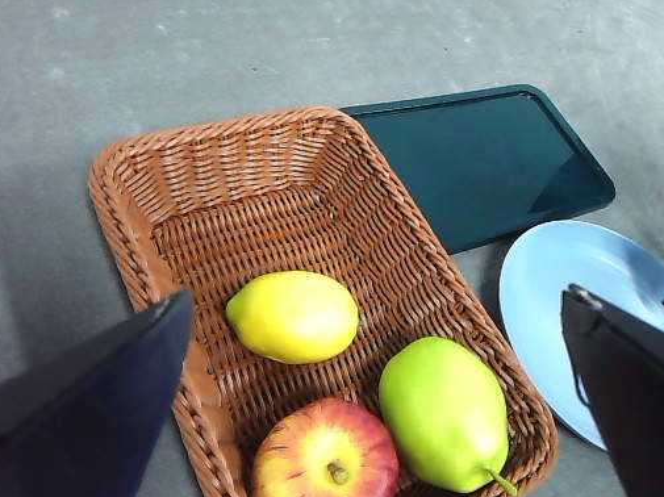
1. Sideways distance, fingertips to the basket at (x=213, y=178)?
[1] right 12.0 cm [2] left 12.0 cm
2
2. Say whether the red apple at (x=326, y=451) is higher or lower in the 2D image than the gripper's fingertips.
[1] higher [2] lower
2
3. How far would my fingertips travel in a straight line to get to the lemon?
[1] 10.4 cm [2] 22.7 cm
2
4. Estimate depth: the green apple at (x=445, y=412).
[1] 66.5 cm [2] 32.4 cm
2
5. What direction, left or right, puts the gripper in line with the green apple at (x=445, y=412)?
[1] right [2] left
1
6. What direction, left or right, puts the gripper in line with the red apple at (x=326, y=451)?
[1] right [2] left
2
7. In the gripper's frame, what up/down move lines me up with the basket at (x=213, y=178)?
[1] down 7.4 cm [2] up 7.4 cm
1
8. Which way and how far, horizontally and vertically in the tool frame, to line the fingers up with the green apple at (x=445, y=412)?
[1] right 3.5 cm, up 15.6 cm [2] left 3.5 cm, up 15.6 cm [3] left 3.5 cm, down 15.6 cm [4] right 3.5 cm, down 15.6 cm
4
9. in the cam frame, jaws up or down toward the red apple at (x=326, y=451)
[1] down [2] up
1
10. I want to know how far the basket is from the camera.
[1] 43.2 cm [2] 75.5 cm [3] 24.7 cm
1
